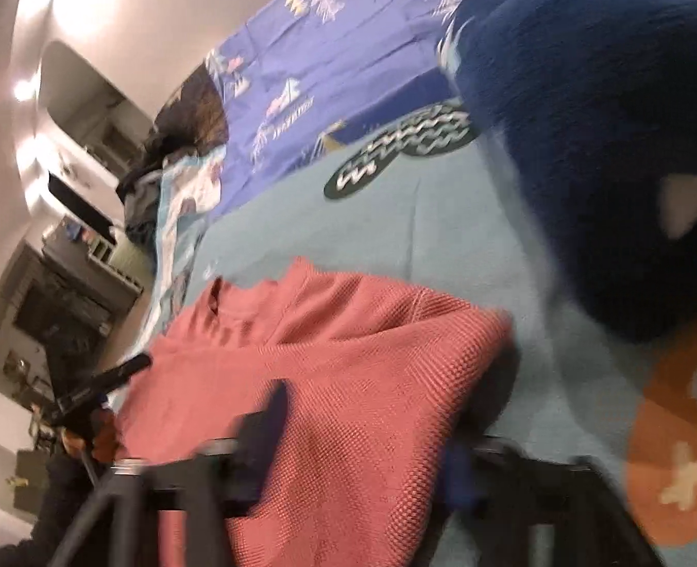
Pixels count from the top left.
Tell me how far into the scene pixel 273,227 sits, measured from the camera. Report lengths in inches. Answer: 11.6
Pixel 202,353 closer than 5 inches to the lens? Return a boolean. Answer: False
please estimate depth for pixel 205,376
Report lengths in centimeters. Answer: 18.9
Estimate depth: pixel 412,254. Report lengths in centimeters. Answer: 15.6
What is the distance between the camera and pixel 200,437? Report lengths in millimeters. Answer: 161
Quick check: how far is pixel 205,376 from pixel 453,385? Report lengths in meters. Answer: 0.169
